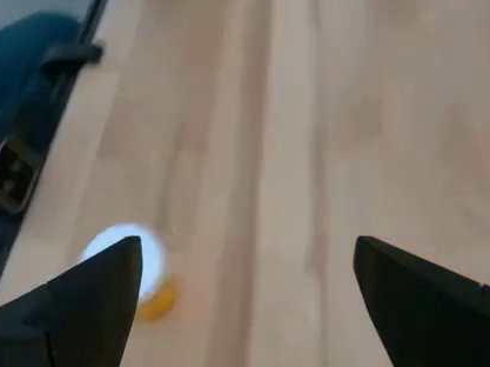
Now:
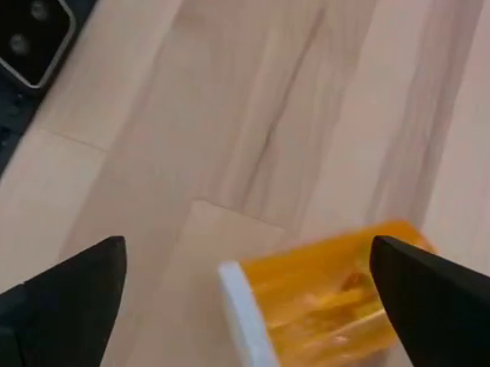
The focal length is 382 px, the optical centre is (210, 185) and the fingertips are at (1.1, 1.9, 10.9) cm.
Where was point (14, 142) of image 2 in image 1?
[10, 245]
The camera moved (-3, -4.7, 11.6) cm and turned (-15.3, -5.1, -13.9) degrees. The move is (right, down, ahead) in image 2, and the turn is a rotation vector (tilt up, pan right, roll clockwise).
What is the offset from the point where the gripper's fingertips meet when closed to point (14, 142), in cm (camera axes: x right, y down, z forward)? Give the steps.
In image 1: (10, 245)
Lens distortion: small
Corrected for the turn = (10, 245) rotated by (15.3, 5.1, 13.9) degrees = (54, 99)
Parallax in y = 99 - 142 = -43 px
Pixels from centre = 99 - 185 = -86 px
Depth = (focal length * move down - pixels from centre * move ahead) / parallax = (382 * (-4.7) - (-86) * 11.6) / (-43) = (-1795.4 - (-997.6)) / (-43) = -797.8 / (-43) = 18.6 cm
Right of the camera = (x - centre x) * depth / focal length = (14 - 210) * 18.6 / 382 = -9.5 cm
Down from the camera = (y - centre y) * depth / focal length = (142 - 185) * 18.6 / 382 = -2.1 cm
From the fingertips = (right, down, depth) - fingertips = (-9.5, -2.1, 18.6) - (1.1, 1.9, 10.9) = (-10.6, -4.0, 7.7) cm
If I closed now, would that point be between the fingertips? no
